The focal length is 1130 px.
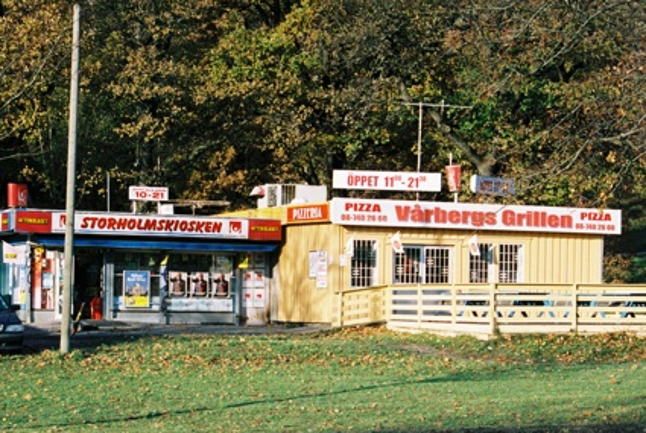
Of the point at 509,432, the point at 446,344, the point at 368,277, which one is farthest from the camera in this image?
the point at 368,277

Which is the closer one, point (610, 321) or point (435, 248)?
point (610, 321)

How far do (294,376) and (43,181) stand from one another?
34.0 meters

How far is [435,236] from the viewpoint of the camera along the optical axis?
123ft

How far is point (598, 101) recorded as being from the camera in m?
18.0

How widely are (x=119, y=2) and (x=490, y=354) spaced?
27257 millimetres

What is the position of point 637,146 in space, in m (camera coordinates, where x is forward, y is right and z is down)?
(16.88, 4.71, -1.05)

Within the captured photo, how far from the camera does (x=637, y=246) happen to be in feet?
229

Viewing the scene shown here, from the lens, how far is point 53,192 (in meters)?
50.7

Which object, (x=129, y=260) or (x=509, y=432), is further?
(x=129, y=260)

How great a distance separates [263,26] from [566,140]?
34.4 m

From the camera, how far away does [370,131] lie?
1857 inches

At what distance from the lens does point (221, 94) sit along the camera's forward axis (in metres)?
46.0

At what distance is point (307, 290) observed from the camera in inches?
1485

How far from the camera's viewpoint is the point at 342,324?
35.1 metres

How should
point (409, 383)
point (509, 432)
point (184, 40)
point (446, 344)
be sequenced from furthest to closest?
point (184, 40) > point (446, 344) > point (409, 383) > point (509, 432)

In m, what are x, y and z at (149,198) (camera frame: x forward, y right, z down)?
(39.87, -6.10, -0.64)

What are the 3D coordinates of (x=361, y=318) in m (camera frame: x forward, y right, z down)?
(34.68, 1.17, 3.14)

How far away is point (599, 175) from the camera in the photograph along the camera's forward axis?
62.5 ft

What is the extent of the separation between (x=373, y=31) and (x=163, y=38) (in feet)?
31.2

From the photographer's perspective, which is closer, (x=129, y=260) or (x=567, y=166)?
(x=567, y=166)

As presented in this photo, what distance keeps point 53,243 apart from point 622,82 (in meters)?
23.8

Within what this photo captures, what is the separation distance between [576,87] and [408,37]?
12.4m
